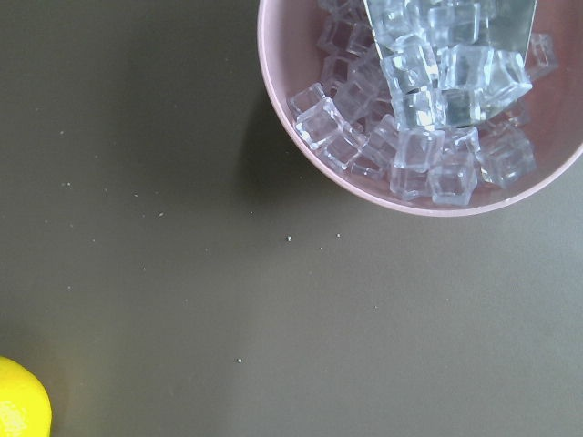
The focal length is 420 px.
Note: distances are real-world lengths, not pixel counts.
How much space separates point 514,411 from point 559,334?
0.070 meters

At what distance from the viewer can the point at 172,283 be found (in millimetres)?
322

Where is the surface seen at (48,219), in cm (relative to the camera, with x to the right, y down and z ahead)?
(-18.6, 0.2, 32.1)

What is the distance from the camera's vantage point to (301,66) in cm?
29.2

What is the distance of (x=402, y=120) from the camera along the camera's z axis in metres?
0.245

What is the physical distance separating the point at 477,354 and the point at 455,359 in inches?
0.71

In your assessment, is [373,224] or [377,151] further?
[373,224]

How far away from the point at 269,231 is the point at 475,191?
149mm

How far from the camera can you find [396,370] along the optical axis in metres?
0.324

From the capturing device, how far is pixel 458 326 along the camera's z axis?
12.79 inches

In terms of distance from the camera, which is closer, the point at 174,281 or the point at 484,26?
the point at 484,26

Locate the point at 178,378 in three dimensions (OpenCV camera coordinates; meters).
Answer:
(-0.087, 0.123, 0.322)

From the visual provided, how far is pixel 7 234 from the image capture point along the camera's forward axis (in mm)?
320

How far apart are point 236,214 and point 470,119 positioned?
0.175m

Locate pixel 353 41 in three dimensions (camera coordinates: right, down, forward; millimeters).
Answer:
(42, -121, 290)

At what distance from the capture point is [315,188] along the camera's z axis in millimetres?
324

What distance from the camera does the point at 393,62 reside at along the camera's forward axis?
0.238 m

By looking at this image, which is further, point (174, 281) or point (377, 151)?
point (174, 281)

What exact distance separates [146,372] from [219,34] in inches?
10.47

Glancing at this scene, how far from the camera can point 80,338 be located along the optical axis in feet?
1.051

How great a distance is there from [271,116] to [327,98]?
7.7 cm
